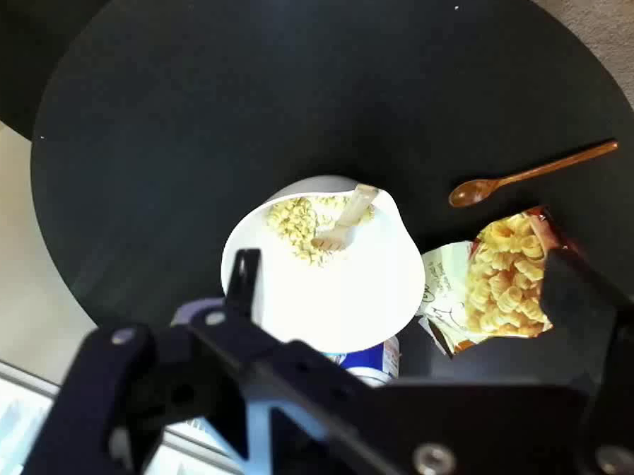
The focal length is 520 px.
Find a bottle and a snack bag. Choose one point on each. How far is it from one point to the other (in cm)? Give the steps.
Bottle: at (377, 358), depth ≈ 82.5 cm
Snack bag: at (498, 278), depth ≈ 81.3 cm
Gap across the image ≈ 22.8 cm
Depth gap = 82.5 - 81.3 = 1.2 cm
Distance = √(gap across the image² + depth gap²) = √(22.8² + 1.2²) = 22.8 cm
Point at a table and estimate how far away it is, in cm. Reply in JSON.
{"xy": [278, 73], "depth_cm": 72.0}
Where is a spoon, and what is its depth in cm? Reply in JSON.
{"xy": [532, 172], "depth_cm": 73.9}
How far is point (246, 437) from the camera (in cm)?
10.4
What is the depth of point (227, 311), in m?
0.118
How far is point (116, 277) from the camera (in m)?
1.027
